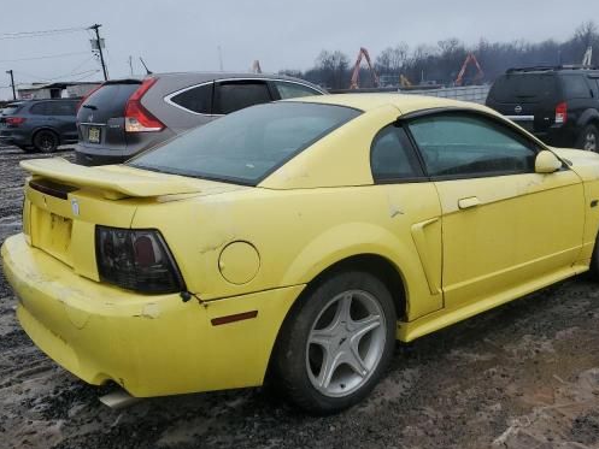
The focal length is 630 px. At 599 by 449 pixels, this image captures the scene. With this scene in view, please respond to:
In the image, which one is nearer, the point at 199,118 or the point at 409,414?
the point at 409,414

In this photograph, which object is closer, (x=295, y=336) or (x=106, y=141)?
(x=295, y=336)

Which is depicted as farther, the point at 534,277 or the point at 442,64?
the point at 442,64

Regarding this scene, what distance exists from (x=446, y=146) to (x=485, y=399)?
1.38m

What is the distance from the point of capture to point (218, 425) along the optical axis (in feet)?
9.63

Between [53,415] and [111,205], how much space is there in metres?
1.18

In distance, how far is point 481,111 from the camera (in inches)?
150

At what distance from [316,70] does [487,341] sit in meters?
43.2

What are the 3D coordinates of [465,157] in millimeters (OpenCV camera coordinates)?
(949, -385, 3577)

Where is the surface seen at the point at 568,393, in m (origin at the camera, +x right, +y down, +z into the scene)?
(1.36, 0.85, 3.11)

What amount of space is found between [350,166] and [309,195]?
32 centimetres

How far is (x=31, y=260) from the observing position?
313cm

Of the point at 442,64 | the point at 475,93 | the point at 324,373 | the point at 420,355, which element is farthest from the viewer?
the point at 442,64

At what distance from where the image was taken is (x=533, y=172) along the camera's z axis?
3878mm

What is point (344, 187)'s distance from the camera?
2960 mm

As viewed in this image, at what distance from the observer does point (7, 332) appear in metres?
4.15

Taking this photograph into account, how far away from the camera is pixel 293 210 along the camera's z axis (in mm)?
2726

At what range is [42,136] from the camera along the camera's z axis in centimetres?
1762

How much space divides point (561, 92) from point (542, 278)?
25.2 ft

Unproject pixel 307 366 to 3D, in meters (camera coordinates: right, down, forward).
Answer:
(0.04, 0.64, 2.82)

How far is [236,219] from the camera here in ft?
8.42

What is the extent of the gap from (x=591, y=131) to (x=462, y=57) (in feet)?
145

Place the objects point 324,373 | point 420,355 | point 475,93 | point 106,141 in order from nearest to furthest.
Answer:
point 324,373
point 420,355
point 106,141
point 475,93
